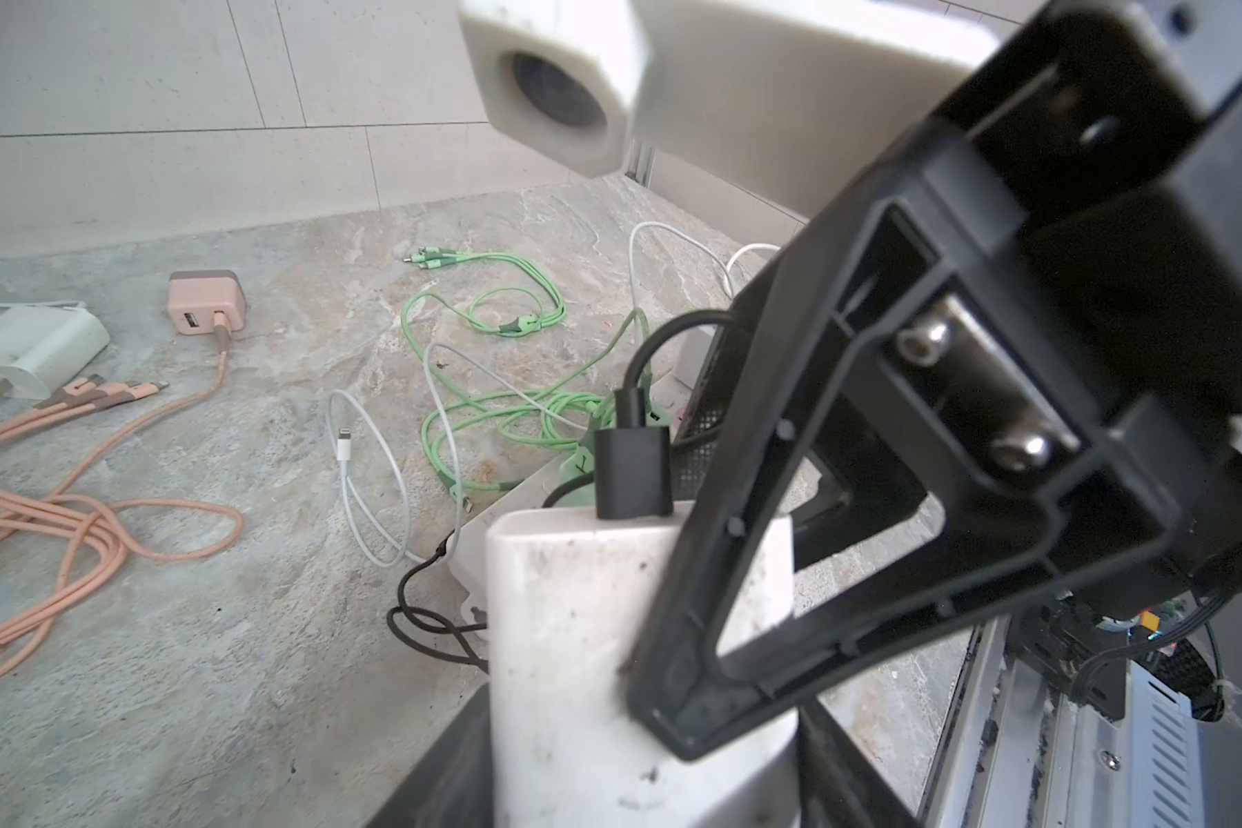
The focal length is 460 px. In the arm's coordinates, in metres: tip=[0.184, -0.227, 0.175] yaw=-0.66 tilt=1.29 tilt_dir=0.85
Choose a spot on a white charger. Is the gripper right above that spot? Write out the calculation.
White charger: at (575, 645)
Spot straight below the gripper: (636, 707)
Offset right in the image ≈ -0.015 m
Offset up in the image ≈ 0.000 m
Image right, in the arm's axes = (cos(yaw), sin(yaw)) = (cos(-0.66), sin(-0.66)) = (0.790, -0.613)
Image up, in the arm's axes = (-sin(yaw), cos(yaw)) = (0.613, 0.790)
Move = offset right × image right + offset up × image up = -0.015 × (0.790, -0.613) + 0.000 × (0.613, 0.790) = (-0.012, 0.009) m
New position = tip + move = (0.184, -0.227) + (-0.012, 0.009) = (0.172, -0.218) m
Distance to move = √((-0.012)² + 0.009²) = 0.015 m
Lined up (within 0.02 m)? 0.015 < 0.02, so yes
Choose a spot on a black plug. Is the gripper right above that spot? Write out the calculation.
Black plug: at (632, 470)
Spot straight below the gripper: (636, 707)
Offset right in the image ≈ -0.009 m
Offset up in the image ≈ 0.025 m
Image right, in the arm's axes = (cos(yaw), sin(yaw)) = (cos(-0.66), sin(-0.66)) = (0.790, -0.613)
Image up, in the arm's axes = (-sin(yaw), cos(yaw)) = (0.613, 0.790)
Move = offset right × image right + offset up × image up = -0.009 × (0.790, -0.613) + 0.025 × (0.613, 0.790) = (0.008, 0.025) m
New position = tip + move = (0.184, -0.227) + (0.008, 0.025) = (0.192, -0.202) m
Distance to move = √(0.008² + 0.025²) = 0.026 m
Lined up (within 0.02 m)? 0.026 ≥ 0.02, so no
